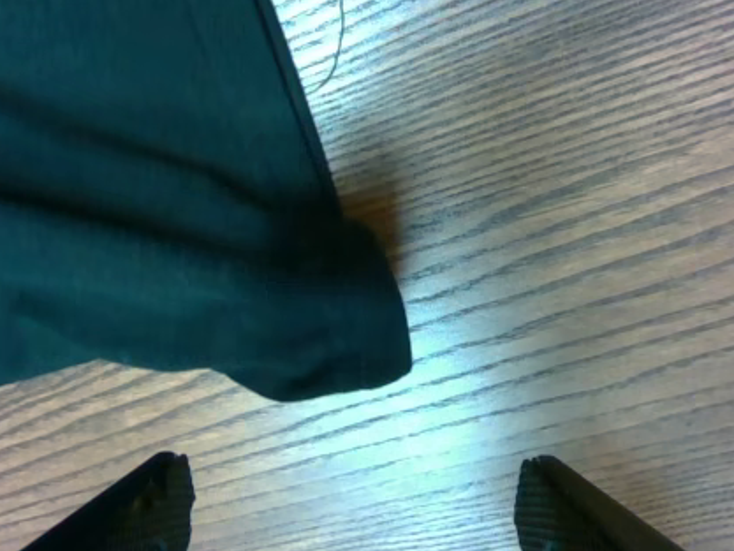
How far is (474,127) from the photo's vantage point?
15.8 centimetres

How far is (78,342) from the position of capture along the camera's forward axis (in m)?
0.184

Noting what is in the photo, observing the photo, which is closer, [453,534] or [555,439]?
[555,439]

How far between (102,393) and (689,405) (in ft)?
0.663

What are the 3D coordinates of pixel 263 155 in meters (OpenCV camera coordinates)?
(-0.030, -0.034, 0.162)

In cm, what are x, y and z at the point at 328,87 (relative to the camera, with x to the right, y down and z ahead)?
(-1.1, -5.2, 15.7)

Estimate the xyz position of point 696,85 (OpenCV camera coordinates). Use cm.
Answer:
(8.6, -5.0, 15.0)

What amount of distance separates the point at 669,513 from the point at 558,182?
132 mm

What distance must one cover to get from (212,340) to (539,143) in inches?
4.51

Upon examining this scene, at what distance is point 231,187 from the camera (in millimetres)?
166

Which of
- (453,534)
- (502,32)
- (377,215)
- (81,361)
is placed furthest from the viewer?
(453,534)

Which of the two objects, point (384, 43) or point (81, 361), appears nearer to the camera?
point (384, 43)

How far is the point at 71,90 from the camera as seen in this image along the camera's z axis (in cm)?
15.4

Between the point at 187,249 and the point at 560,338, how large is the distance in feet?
0.390

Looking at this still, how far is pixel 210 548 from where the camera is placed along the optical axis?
0.231 m

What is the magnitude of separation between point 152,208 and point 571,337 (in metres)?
0.135

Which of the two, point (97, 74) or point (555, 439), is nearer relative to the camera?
point (97, 74)

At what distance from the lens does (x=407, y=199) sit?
0.168m

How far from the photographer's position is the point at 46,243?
0.166 m

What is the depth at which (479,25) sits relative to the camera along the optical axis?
0.148 metres

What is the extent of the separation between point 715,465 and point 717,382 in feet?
0.112

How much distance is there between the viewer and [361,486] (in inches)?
8.35

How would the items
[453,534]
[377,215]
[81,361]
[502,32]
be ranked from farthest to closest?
1. [453,534]
2. [81,361]
3. [377,215]
4. [502,32]
